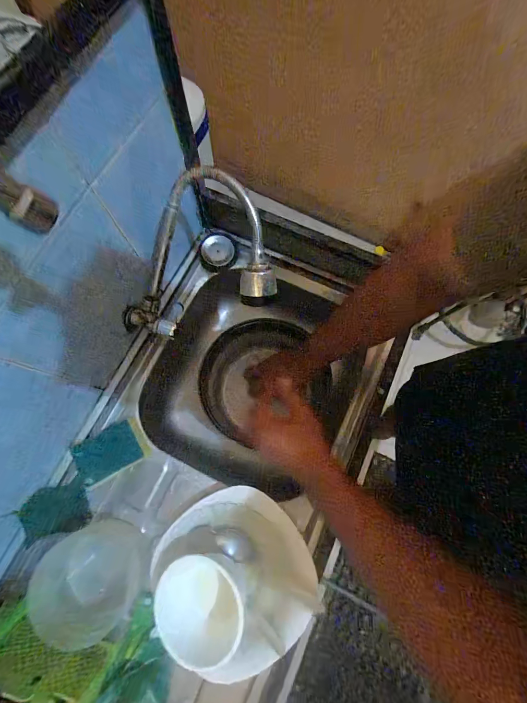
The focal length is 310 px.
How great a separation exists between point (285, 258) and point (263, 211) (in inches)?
3.98

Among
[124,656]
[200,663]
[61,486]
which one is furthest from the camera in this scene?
[61,486]

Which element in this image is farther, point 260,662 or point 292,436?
point 292,436

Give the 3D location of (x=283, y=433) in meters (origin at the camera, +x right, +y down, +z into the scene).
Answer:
(0.038, 0.158, 0.596)

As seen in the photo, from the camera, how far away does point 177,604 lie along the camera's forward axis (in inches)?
16.24

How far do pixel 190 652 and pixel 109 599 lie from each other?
0.476 ft

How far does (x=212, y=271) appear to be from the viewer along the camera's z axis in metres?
0.61

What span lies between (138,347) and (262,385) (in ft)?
0.80

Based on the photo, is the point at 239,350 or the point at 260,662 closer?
the point at 260,662

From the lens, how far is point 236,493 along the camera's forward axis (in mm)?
473

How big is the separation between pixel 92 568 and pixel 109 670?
0.395 feet

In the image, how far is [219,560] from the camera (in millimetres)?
447

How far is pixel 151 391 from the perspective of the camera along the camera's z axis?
637 mm

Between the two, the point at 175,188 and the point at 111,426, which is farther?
the point at 111,426

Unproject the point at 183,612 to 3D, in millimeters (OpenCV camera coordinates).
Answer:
(-106, 346, 409)

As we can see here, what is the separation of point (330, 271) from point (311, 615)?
0.53 metres

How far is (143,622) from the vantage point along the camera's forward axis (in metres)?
0.45

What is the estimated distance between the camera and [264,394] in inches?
24.25

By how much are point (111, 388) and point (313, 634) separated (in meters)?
0.46

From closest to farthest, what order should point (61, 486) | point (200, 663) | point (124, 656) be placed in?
1. point (200, 663)
2. point (124, 656)
3. point (61, 486)

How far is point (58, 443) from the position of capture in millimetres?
484

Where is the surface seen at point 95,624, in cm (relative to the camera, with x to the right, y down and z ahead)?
(-22.8, 36.9, 41.6)

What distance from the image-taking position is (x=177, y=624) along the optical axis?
39.9cm
